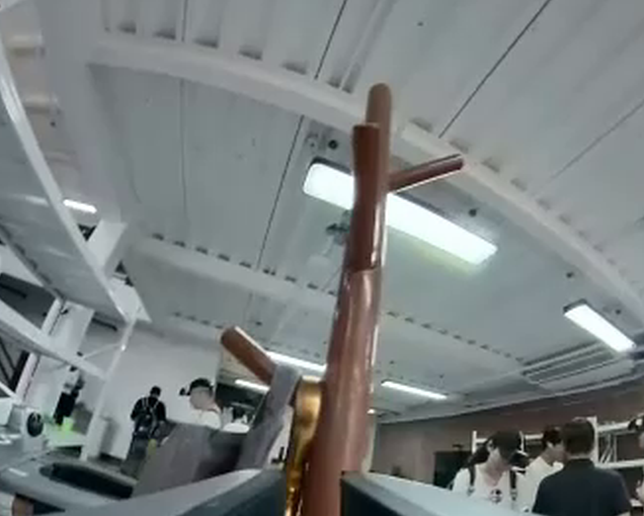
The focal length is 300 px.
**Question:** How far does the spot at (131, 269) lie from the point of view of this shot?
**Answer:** The camera is 311.7 cm from the spot at (131, 269).

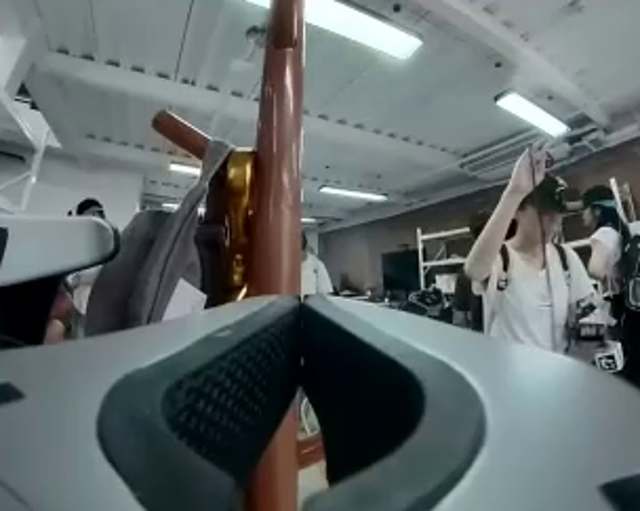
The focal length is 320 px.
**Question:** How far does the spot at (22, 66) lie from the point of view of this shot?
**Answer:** The camera is 150.2 cm from the spot at (22, 66).

